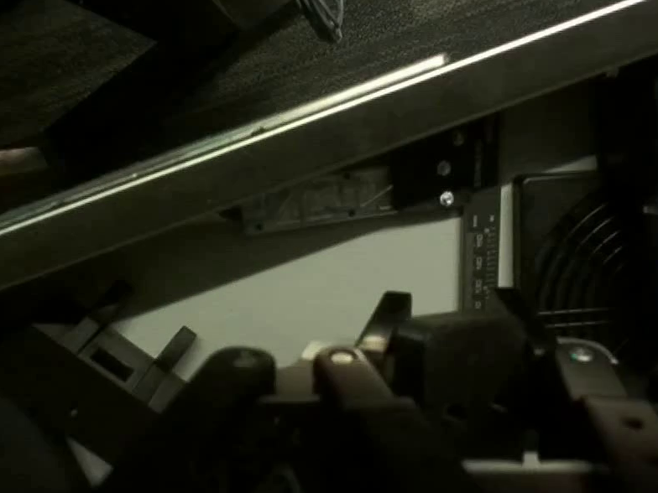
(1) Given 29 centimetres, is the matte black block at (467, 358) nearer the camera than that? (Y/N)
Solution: Y.
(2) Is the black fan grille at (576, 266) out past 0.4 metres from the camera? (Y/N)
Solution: N.
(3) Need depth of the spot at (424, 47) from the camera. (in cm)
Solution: That's 101.9 centimetres.
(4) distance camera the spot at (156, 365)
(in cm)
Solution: I'd estimate 25.8 centimetres.
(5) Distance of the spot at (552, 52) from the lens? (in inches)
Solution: 7.1 inches.
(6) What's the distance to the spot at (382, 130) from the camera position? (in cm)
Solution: The camera is 18.6 centimetres from the spot at (382, 130).
